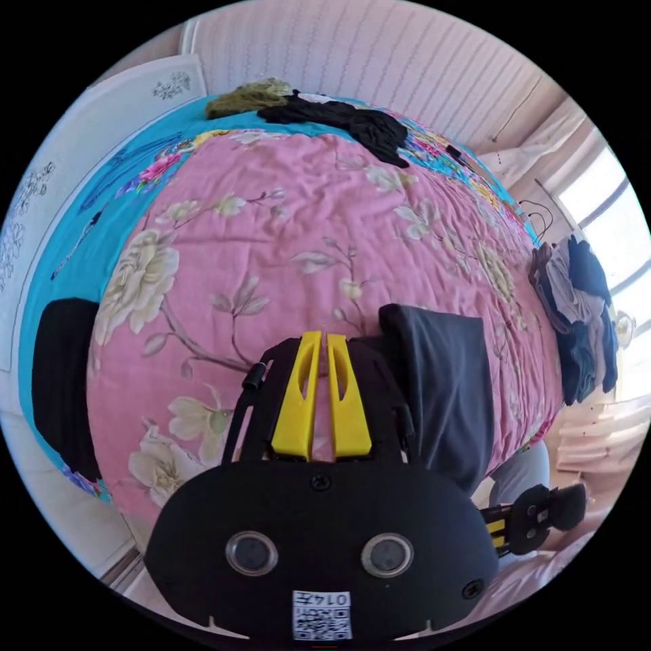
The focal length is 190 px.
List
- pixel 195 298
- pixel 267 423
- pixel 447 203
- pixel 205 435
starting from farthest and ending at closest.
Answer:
pixel 447 203 → pixel 195 298 → pixel 205 435 → pixel 267 423

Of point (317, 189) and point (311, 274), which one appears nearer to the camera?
point (311, 274)

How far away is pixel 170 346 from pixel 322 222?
25.5 cm

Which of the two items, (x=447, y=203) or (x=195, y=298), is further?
(x=447, y=203)

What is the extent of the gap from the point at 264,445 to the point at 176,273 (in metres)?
0.24

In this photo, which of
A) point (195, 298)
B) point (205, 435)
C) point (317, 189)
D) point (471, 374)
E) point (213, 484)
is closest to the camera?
point (213, 484)

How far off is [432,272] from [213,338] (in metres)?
0.34

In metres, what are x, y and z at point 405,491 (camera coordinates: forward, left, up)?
(0.041, -0.023, -0.047)

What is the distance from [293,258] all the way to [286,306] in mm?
69

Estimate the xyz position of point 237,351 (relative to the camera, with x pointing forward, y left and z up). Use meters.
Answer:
(0.178, 0.091, -0.020)

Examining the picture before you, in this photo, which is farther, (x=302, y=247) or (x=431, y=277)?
(x=431, y=277)

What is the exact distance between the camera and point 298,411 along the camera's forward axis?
7.3cm

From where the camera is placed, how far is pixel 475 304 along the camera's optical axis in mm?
303

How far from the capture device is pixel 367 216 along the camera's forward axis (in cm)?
28.4

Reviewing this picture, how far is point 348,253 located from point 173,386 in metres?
0.26

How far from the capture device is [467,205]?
0.41 meters

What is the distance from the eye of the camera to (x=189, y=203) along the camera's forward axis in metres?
0.23

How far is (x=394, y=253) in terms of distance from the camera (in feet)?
0.90

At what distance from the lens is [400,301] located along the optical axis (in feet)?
0.80

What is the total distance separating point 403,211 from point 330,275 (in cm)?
24.4

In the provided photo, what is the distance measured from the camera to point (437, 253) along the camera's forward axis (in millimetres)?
310

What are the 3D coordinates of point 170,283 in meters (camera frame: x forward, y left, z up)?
(0.185, 0.196, 0.059)

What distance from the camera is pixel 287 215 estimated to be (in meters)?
0.25
